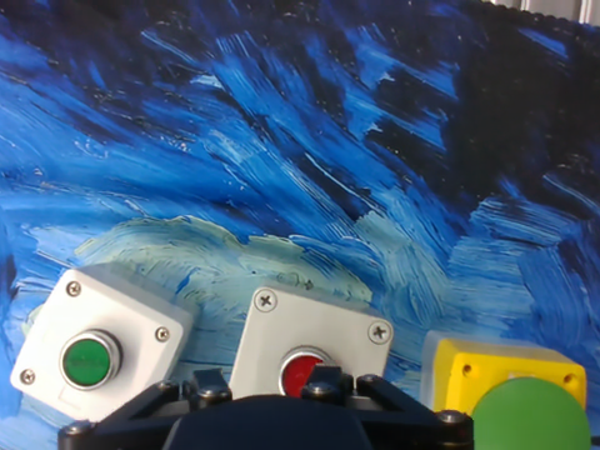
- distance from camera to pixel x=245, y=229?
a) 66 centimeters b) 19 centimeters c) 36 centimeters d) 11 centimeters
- c)
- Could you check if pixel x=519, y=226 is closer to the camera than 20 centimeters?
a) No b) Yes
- a)
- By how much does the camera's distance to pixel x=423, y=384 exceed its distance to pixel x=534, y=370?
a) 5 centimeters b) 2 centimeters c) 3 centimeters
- a)
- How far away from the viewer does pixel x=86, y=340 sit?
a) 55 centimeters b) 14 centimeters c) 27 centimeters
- c)
